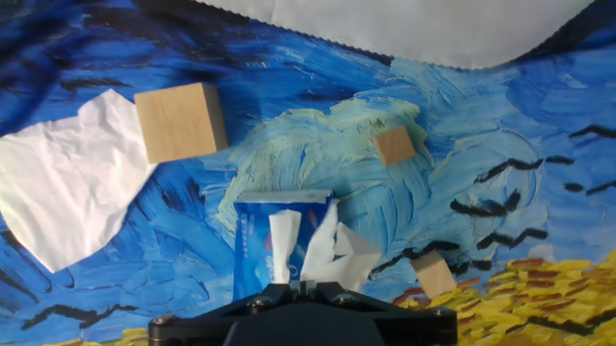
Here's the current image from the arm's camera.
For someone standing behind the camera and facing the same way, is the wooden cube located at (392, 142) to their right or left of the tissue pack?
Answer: right
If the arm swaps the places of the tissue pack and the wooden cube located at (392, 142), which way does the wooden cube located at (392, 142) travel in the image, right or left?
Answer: left
